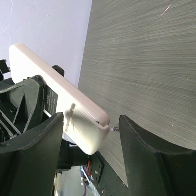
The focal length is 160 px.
<question>depth from camera for the dark label near 50,102</question>
<answer>About 16.0 cm from the camera.</answer>
<question>Depth of the point at 17,142 from the viewer?</question>
<answer>It's 7.7 cm away.</answer>
<question>What's the z-distance of the point at 8,44 from the camera?</question>
<answer>Approximately 61.2 cm.</answer>
